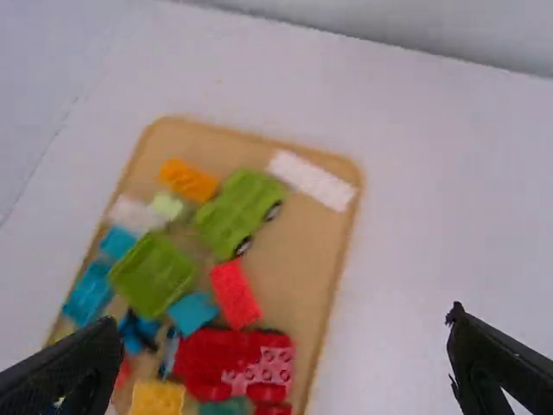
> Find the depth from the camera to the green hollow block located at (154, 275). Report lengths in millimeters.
327mm
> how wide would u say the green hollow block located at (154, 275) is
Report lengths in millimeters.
68mm
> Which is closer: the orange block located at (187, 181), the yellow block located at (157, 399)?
the yellow block
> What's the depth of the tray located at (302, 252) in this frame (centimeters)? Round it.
35cm
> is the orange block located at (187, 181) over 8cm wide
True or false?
false
